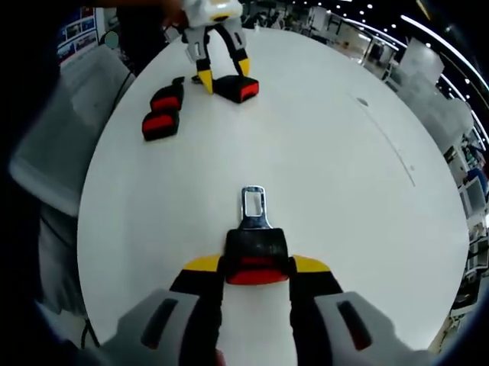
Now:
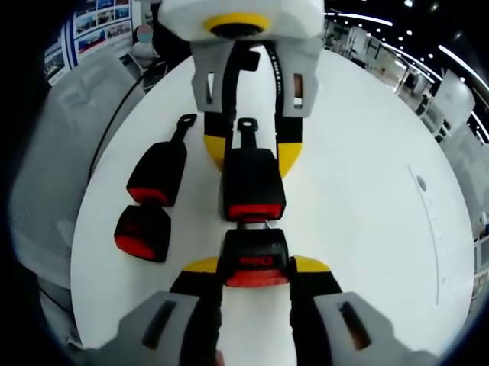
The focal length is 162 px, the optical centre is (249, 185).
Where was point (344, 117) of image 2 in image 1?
[289, 68]
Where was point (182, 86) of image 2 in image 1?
[167, 64]
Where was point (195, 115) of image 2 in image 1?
[183, 77]
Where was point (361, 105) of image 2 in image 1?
[306, 62]
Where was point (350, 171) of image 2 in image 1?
[291, 89]
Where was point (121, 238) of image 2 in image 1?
[148, 121]
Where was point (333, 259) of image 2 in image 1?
[286, 123]
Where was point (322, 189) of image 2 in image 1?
[271, 96]
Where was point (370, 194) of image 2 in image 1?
[309, 99]
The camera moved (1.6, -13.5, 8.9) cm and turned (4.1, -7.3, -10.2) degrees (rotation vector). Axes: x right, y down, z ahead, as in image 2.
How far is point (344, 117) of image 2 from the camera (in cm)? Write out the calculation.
Match in image 1: (289, 68)
Lens distortion: too large to triangulate
Depth by eye ≈ 26.5 cm
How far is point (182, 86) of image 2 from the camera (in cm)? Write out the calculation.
Match in image 1: (167, 64)
Lens distortion: too large to triangulate
Depth by eye ≈ 29.6 cm
